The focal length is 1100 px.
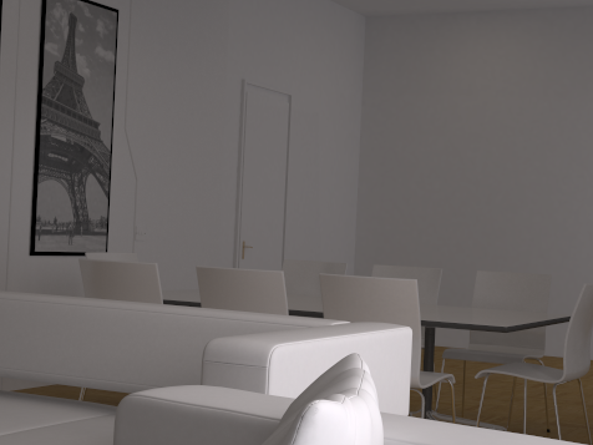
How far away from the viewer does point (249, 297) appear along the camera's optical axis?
5129mm

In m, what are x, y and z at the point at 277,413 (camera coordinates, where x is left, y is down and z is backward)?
(0.03, 0.27, -1.58)

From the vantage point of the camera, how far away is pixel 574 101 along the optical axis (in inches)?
428

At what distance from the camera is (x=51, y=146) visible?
7507 mm

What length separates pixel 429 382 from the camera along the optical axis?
16.1 feet

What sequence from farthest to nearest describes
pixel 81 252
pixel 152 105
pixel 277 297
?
1. pixel 152 105
2. pixel 81 252
3. pixel 277 297

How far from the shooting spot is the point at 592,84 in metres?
10.8

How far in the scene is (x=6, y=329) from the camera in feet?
11.8

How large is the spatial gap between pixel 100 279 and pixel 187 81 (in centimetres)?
362

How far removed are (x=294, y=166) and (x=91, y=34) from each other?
3355 mm

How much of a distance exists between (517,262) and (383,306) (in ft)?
21.6

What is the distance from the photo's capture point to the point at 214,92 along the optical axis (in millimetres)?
9219

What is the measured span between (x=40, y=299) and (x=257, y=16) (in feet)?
22.4

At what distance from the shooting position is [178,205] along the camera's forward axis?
8825 mm

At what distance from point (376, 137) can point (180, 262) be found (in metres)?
3.75

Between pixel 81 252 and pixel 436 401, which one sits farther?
pixel 81 252

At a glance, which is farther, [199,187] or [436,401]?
[199,187]

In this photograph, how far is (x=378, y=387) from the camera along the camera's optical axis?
9.52ft

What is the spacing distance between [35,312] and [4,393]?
0.34 meters

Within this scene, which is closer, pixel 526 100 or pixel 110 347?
pixel 110 347

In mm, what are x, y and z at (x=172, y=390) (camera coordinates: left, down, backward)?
(194, 264, -1747)

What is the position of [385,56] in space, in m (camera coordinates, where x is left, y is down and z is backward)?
(-0.96, -1.79, -11.90)

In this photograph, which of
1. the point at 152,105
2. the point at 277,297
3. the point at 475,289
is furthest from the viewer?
the point at 152,105
